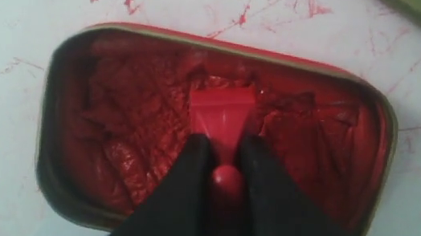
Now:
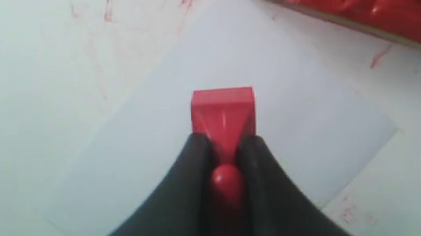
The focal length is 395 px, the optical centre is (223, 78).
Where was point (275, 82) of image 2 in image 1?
out of view
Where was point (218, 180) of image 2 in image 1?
moved
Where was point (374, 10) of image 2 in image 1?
hidden
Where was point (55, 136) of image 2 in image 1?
out of view
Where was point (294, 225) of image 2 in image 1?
on the gripper
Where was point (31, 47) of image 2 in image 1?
out of view
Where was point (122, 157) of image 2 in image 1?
out of view
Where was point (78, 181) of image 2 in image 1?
out of view
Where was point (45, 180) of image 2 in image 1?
out of view
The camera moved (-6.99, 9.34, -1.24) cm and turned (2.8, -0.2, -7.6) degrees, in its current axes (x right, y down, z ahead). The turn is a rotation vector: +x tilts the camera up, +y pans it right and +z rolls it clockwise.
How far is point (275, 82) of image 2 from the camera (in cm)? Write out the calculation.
Match in image 1: out of view, so can't triangulate
Estimated depth: about 19.3 cm
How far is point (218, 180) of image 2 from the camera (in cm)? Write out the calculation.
Match in image 1: it moved, so can't triangulate
Estimated depth: about 10.5 cm
